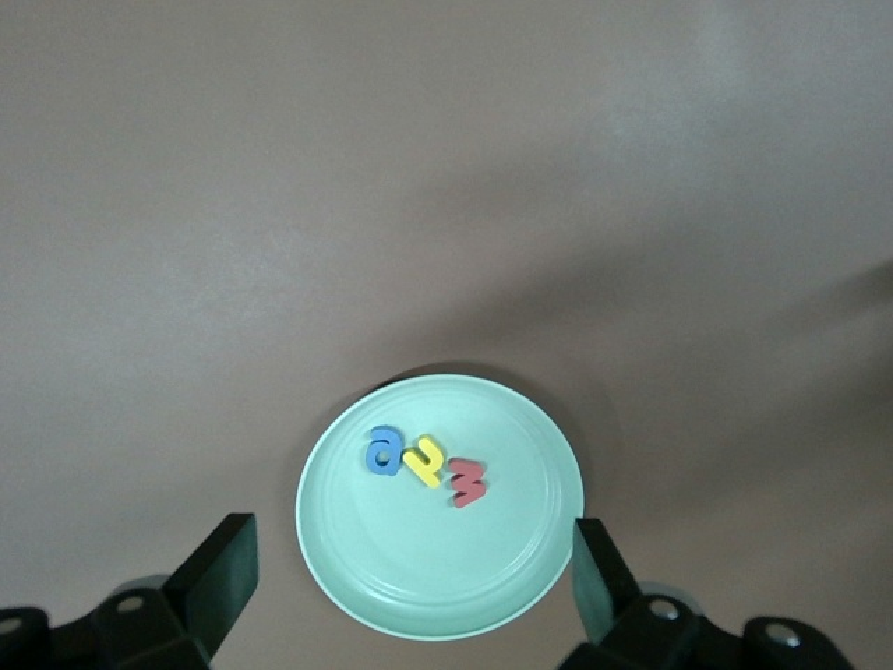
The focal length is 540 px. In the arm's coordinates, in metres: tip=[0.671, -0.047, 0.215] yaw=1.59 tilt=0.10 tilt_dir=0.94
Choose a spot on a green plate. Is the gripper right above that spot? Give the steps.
Green plate: pixel (530, 560)
Spot straight below the gripper: (411, 389)
Offset right in the image ≈ 0.083 m
Offset up in the image ≈ -0.136 m
Image right, in the arm's axes = (cos(yaw), sin(yaw)) = (cos(1.59), sin(1.59)) = (-0.019, 1.000)
Image up, in the arm's axes = (-sin(yaw), cos(yaw)) = (-1.000, -0.019)
Move = offset right × image right + offset up × image up = 0.083 × (-0.019, 1.000) + (-0.136) × (-1.000, -0.019) = (0.134, 0.086) m
Target = tip + move = (0.671, -0.047) + (0.134, 0.086) = (0.805, 0.039) m
Length of the move = √(0.134² + 0.086²) = 0.159 m
Lined up (within 0.02 m)? 0.159 ≥ 0.02, so no
